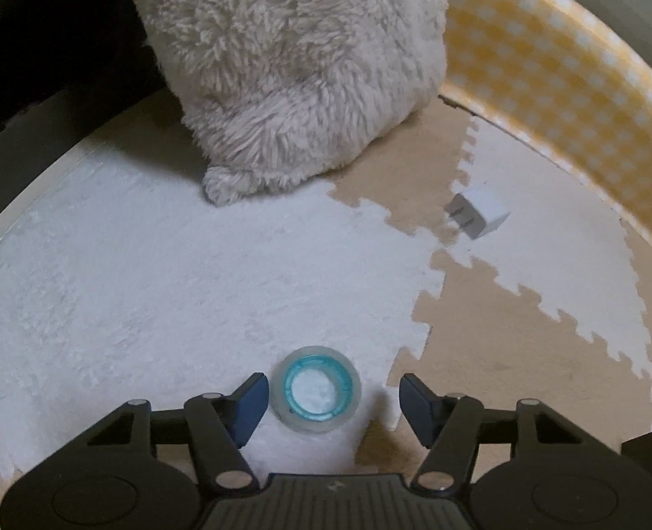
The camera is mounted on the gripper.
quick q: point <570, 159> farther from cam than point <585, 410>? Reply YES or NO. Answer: YES.
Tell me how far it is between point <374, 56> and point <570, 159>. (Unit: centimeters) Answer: 38 cm.
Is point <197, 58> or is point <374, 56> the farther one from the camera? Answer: Point <374, 56>.
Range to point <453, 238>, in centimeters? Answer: 26 cm.
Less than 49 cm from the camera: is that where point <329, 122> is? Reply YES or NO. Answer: YES.
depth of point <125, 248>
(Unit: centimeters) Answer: 19 cm.
